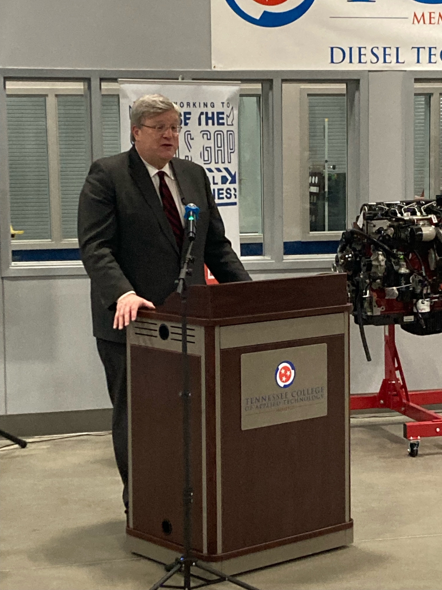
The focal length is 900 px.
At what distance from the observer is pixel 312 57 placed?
5.74 metres

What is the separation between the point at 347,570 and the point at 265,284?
3.67 ft

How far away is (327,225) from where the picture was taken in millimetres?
6184

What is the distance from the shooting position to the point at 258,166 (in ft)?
20.1

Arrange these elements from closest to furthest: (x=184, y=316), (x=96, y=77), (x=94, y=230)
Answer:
(x=184, y=316) < (x=94, y=230) < (x=96, y=77)

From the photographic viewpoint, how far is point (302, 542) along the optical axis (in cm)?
340

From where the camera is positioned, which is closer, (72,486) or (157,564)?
(157,564)

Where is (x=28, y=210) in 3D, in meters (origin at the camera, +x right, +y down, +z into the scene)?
(-1.25, -0.55, 5.86)

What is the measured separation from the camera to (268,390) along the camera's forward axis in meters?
3.23

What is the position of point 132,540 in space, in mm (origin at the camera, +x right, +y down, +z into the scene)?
(-349, 964, 3529)

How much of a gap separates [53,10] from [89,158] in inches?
35.7

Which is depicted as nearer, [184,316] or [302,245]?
[184,316]

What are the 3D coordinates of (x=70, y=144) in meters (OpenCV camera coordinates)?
(-0.99, -0.99, 5.94)

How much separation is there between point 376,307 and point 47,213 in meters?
2.37

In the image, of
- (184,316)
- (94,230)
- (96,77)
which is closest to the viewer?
(184,316)

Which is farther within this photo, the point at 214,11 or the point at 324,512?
the point at 214,11

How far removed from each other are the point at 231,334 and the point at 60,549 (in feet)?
4.11

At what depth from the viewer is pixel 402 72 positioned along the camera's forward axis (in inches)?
232

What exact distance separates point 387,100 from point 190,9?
142cm

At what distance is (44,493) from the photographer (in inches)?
176

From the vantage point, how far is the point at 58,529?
3924 millimetres

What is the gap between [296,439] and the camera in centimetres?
331

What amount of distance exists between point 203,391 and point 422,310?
7.00ft
